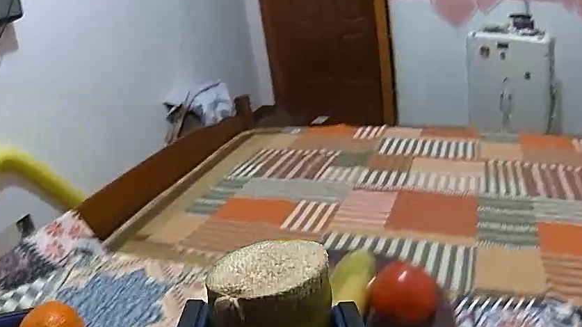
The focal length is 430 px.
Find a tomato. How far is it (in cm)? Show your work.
Position in the image: (404, 293)
Edges: (394, 320), (416, 266)
Apparent size = √((416 - 394)² + (320 - 266)²) = 58 px
Actual size ≈ 4.1 cm
Distance = focal length · actual size / apparent size = 430 · 4.1 / 58 = 30.4 cm
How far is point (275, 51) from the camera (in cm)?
285.0
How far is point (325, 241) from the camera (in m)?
0.807
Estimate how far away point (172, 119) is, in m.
2.084
